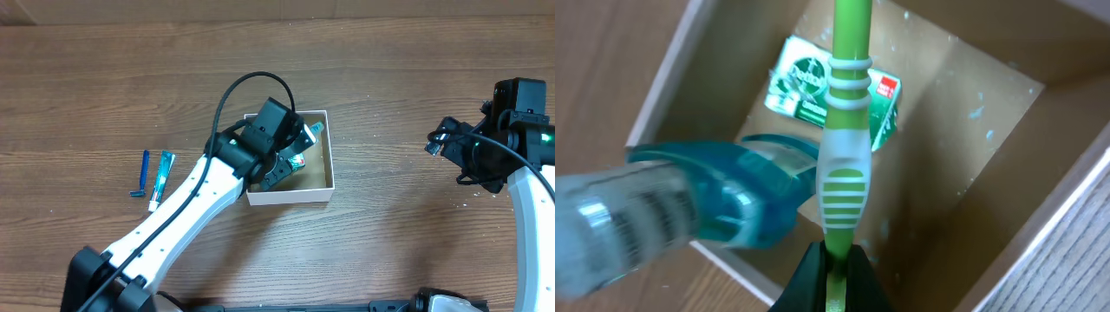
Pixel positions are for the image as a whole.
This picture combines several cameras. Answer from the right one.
> Compare the green toothbrush at (x=843, y=156) with the green packet at (x=807, y=87): which one is closer to the camera?
the green toothbrush
> The box floor at (x=963, y=173) — depth? Roughly is fine.
21 cm
> Estimate the camera's range to pixel (x=767, y=156). Roughly is fine.
14 cm
